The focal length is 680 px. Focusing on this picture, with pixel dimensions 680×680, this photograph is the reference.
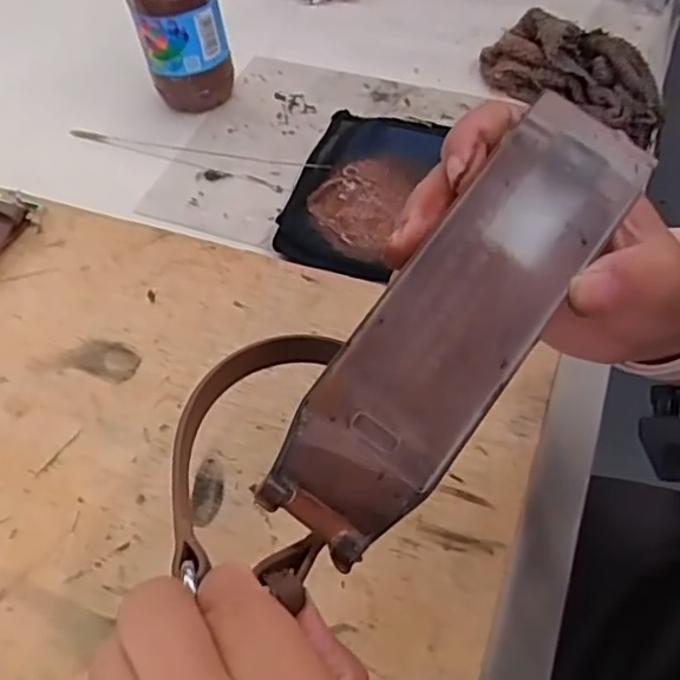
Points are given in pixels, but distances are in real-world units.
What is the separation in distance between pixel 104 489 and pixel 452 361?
0.22 meters

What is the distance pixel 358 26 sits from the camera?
643 millimetres

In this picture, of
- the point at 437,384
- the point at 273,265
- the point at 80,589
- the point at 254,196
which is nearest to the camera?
the point at 437,384

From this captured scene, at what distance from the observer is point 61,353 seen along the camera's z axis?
394mm

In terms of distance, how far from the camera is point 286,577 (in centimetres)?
19.8

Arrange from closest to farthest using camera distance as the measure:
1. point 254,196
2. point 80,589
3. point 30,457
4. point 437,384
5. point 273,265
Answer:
point 437,384
point 80,589
point 30,457
point 273,265
point 254,196

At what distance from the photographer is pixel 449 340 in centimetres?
20.1

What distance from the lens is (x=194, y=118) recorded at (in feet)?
1.91

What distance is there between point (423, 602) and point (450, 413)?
14.4 centimetres

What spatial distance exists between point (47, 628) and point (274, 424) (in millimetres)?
140

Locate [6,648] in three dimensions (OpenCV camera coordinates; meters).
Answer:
(-0.149, 0.138, 0.305)

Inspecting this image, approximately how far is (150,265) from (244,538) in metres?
0.19

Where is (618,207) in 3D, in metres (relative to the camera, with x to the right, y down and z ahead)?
(0.088, -0.042, 0.216)

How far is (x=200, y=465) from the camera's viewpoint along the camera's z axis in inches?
13.66

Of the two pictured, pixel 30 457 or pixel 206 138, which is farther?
pixel 206 138

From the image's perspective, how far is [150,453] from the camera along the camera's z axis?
0.35 m

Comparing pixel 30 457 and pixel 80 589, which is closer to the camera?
pixel 80 589

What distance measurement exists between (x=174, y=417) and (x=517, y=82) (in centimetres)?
39.2

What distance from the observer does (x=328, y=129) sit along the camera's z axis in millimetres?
551

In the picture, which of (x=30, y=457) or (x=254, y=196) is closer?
(x=30, y=457)

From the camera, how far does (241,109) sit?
23.11 inches

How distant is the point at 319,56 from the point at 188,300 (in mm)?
320

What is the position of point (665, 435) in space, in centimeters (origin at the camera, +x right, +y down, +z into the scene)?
(14.8, 4.3, 31.0)
